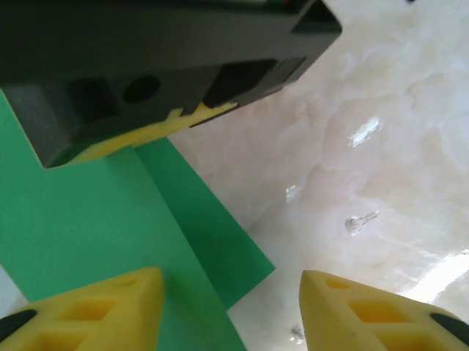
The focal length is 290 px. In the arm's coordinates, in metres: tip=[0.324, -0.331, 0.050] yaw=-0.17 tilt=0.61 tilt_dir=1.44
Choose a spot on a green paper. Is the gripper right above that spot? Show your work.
Green paper: at (233, 262)
Where the gripper would land: (234, 267)
Offset right in the picture ≈ -0.001 m
Offset up in the picture ≈ 0.002 m
Picture right, in the arm's axes = (cos(yaw), sin(yaw)) = (cos(-0.17), sin(-0.17)) = (0.986, -0.169)
Picture up, in the arm's axes = (-sin(yaw), cos(yaw)) = (0.169, 0.986)
Move = offset right × picture right + offset up × picture up = -0.001 × (0.986, -0.169) + 0.002 × (0.169, 0.986) = (-0.001, 0.002) m
New position = tip + move = (0.324, -0.331) + (-0.001, 0.002) = (0.323, -0.329) m
Distance to move = √((-0.001)² + 0.002²) = 0.002 m
Lined up (within 0.02 m)? 0.002 < 0.02, so yes
